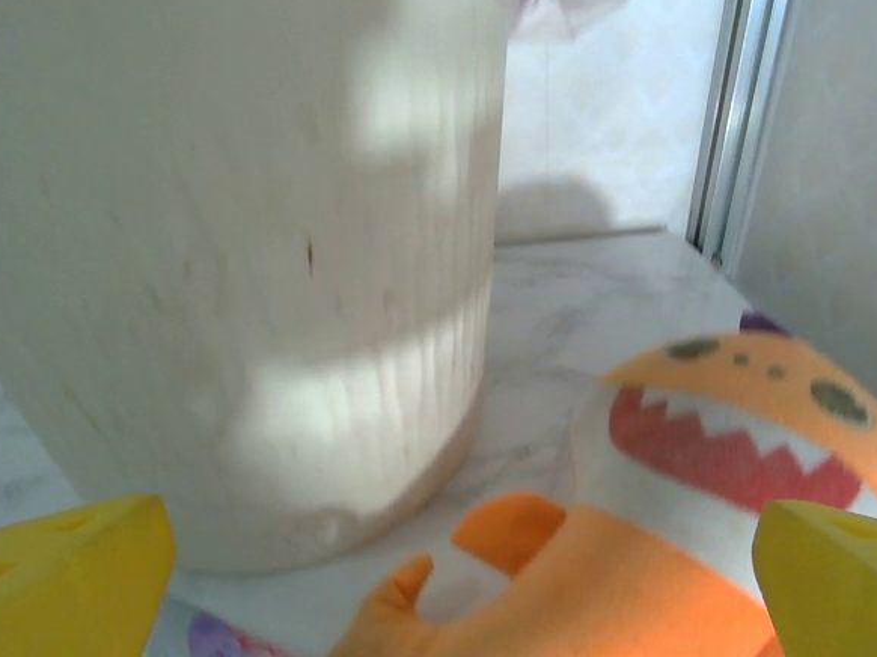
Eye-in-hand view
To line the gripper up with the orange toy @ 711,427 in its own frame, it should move 84 mm to the right and 51 mm down.
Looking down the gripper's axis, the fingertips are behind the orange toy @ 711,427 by 96 mm.
